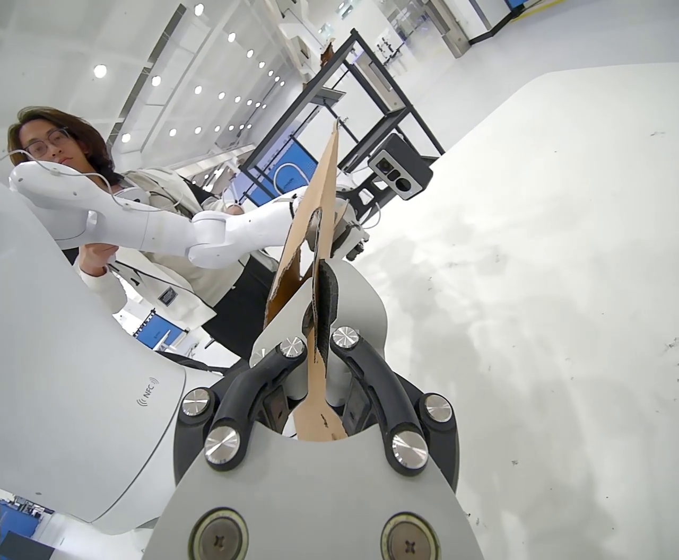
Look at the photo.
Compare the depth of the surface at 97,502 and the surface at 392,33; which is closer to the camera?
I'd say the surface at 97,502.
How far is the surface at 97,502 to the surface at 337,291? Roughly is fine.
~36 cm
Which has more distance from the camera: the surface at 550,467 or the surface at 337,291?
That would be the surface at 550,467.
the depth at the surface at 99,335? Roughly is fine.
The surface at 99,335 sits about 29 cm away.
What's the distance from my viewpoint to the surface at 95,22? Roughly is fine.
Depth: 226 cm.
